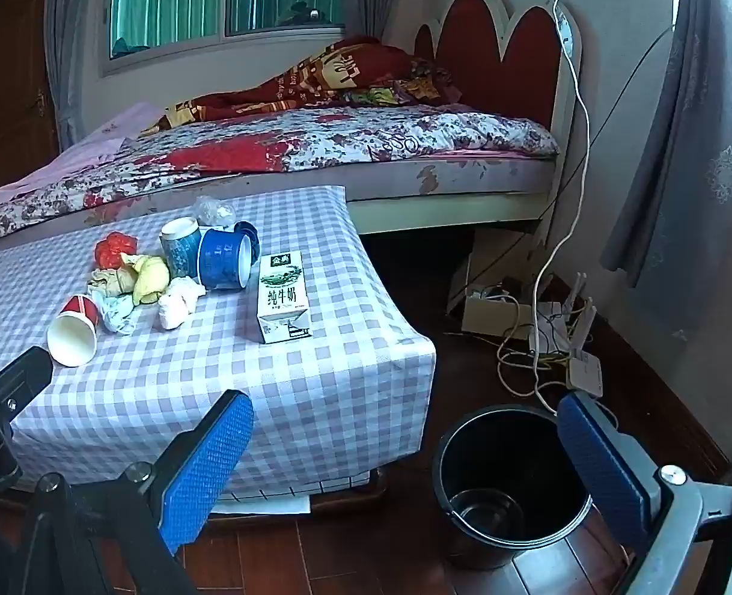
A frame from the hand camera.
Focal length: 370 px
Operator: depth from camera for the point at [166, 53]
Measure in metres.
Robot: 1.620
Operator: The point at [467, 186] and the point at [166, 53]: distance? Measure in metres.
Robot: 2.017
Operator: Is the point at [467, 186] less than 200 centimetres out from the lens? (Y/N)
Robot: Y
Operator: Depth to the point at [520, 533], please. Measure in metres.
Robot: 0.523
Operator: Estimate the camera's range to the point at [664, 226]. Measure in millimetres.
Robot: 529
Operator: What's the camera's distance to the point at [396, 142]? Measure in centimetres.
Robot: 85.6
